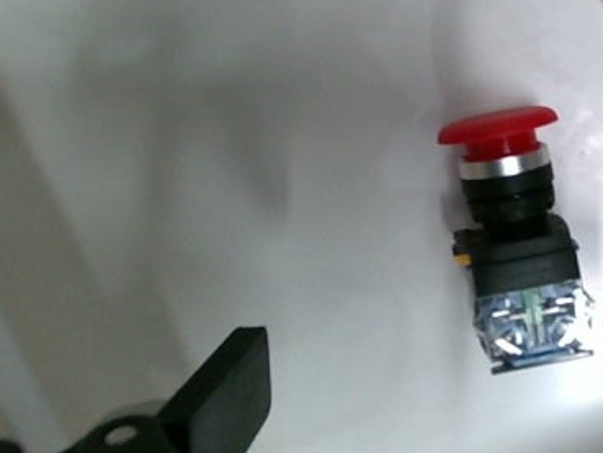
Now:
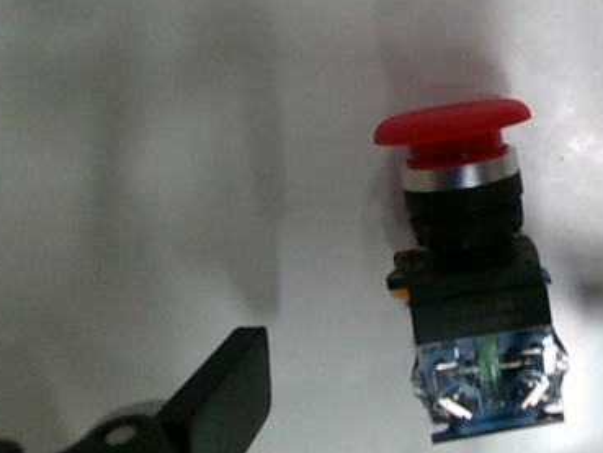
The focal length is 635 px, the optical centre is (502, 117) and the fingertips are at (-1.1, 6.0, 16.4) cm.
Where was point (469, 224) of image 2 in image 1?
[513, 203]
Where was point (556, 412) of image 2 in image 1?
[587, 349]
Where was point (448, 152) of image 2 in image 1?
[495, 148]
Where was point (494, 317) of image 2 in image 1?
[536, 274]
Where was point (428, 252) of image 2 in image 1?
[483, 228]
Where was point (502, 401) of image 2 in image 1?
[544, 340]
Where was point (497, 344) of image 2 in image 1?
[539, 295]
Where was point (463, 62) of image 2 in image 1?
[501, 78]
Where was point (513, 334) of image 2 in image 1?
[551, 287]
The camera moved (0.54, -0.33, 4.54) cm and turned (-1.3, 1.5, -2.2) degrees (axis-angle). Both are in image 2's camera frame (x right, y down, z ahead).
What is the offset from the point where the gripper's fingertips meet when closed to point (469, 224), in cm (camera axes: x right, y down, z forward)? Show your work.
Match in image 1: (513, 203)
Lens distortion: small
Corrected for the turn = (513, 203) rotated by (1.3, -1.5, 2.2) degrees = (493, 188)
Disparity in y = 188 - 224 = -36 px
Pixels from centre = 188 - 117 = 71 px
Depth = (focal length * move down - pixels from centre * move ahead) / disparity = (635 * (-0.33) - 71 * 4.54) / (-36) = (-209.55 - 322.34) / (-36) = -531.89 / (-36) = 14.8 cm
Right of the camera = (x - centre x) * depth / focal length = (469 - 502) * 14.8 / 635 = -0.8 cm
Down from the camera = (y - centre y) * depth / focal length = (224 - 117) * 14.8 / 635 = 2.5 cm
Offset = (right, down, depth) - fingertips = (-0.8, 2.5, 14.8) - (-1.1, 6.0, 16.4) = (0.3, -3.5, -1.6) cm
Between the fingers? no
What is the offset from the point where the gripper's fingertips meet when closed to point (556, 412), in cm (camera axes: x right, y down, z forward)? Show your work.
Match in image 1: (587, 349)
Lens distortion: small
Corrected for the turn = (587, 349) rotated by (1.3, -1.5, 2.2) degrees = (561, 335)
Disparity in y = 335 - 412 = -77 px
Pixels from centre = 335 - 117 = 218 px
Depth = (focal length * move down - pixels from centre * move ahead) / disparity = (635 * (-0.33) - 218 * 4.54) / (-77) = (-209.55 - 989.72) / (-77) = -1199.27 / (-77) = 15.6 cm
Right of the camera = (x - centre x) * depth / focal length = (556 - 502) * 15.6 / 635 = 1.3 cm
Down from the camera = (y - centre y) * depth / focal length = (412 - 117) * 15.6 / 635 = 7.2 cm
Offset = (right, down, depth) - fingertips = (1.3, 7.2, 15.6) - (-1.1, 6.0, 16.4) = (2.4, 1.2, -0.8) cm
Between the fingers? maybe
